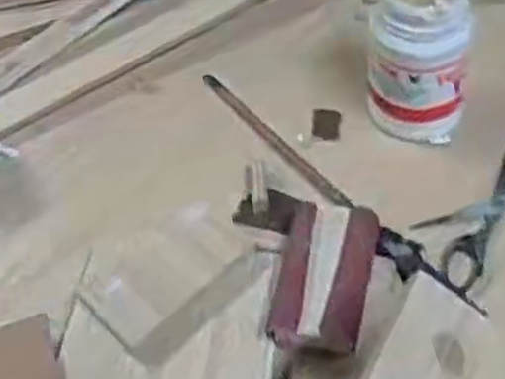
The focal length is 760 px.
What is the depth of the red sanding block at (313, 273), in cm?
52.1
